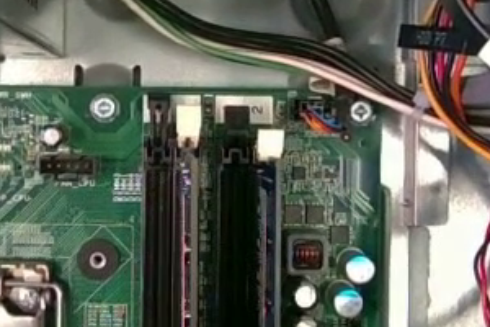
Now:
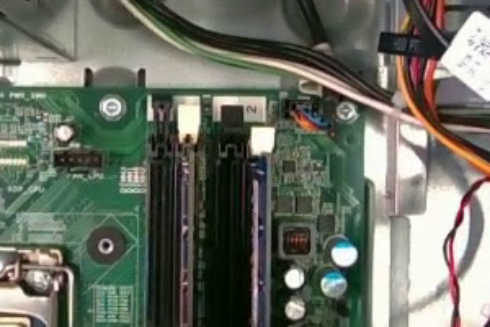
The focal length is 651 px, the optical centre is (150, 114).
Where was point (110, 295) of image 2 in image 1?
[102, 314]
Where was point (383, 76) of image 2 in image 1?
[400, 73]
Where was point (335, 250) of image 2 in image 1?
[350, 265]
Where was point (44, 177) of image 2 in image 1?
[30, 184]
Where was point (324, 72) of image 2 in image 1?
[337, 69]
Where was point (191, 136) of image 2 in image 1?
[192, 140]
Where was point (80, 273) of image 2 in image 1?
[70, 290]
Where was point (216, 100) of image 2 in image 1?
[219, 100]
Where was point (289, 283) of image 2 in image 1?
[300, 302]
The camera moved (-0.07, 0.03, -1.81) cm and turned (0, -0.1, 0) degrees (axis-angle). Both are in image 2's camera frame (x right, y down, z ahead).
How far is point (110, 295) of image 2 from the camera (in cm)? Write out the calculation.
Same point in image 1: (102, 314)
Lens distortion: small
With the camera's turn undone = (102, 314) rotated by (0, 0.1, 0) degrees = (103, 314)
Shift in y = 314 - 295 = 19 px
Pixels from centre = 314 - 114 = 200 px
Depth = (focal length × move down - pixels from centre × move ahead) / shift = (651 × 0.03 - 200 × (-1.81)) / 19 = (19.53 - (-362)) / 19 = 381.53 / 19 = 20.1 cm
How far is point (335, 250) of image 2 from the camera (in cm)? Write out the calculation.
Same point in image 1: (350, 265)
Lens distortion: small
With the camera's turn undone = (350, 265) rotated by (0, 0.1, 0) degrees = (351, 265)
Shift in x = 351 - 335 = 16 px
Pixels from centre = 351 - 150 = 201 px
Depth = (focal length × move right - pixels from centre × move ahead) / shift = (651 × (-0.07) - 201 × (-1.81)) / 16 = (-45.57 - (-363.81)) / 16 = 318.24 / 16 = 19.9 cm
